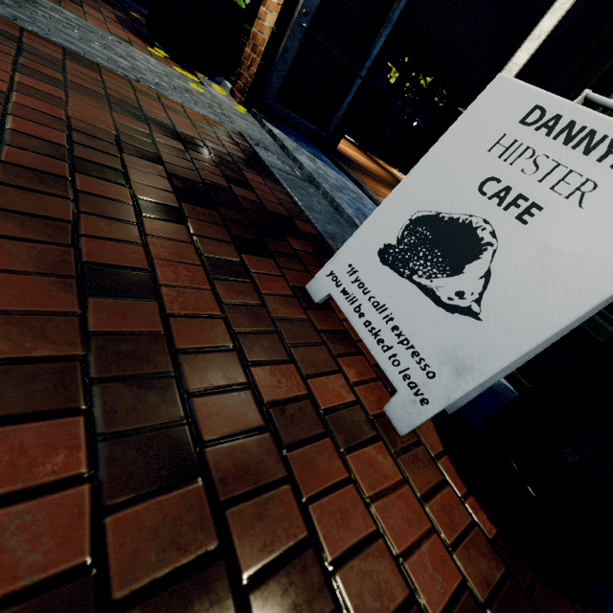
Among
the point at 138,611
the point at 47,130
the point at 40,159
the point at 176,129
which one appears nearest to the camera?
the point at 138,611

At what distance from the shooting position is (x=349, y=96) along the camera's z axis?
13.4ft

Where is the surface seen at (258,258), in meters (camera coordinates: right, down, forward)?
(-0.22, -0.22, 1.42)

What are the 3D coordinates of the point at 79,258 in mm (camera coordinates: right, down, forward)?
(-664, -142, 898)

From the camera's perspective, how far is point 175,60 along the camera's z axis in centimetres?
394

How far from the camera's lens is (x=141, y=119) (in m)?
1.91

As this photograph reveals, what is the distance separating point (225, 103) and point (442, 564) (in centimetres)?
422

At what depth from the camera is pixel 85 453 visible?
1.88 ft

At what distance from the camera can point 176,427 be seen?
27.4 inches

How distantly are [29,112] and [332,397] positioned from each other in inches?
67.3

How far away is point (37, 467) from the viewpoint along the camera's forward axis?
52 centimetres

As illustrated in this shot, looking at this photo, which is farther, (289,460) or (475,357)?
(475,357)

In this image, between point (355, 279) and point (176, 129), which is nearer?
point (355, 279)

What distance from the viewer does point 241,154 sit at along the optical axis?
8.13 feet

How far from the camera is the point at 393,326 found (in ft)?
3.62

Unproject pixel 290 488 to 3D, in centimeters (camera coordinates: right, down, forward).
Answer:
(-4, 43, 73)

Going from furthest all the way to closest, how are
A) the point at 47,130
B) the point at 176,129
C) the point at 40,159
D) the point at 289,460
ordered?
1. the point at 176,129
2. the point at 47,130
3. the point at 40,159
4. the point at 289,460

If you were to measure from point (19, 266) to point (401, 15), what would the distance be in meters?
4.92

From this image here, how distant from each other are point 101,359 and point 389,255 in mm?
964

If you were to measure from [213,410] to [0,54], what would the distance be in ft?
7.01

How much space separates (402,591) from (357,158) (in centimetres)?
729

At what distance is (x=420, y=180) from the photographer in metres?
1.14

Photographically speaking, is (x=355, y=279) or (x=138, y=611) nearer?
(x=138, y=611)
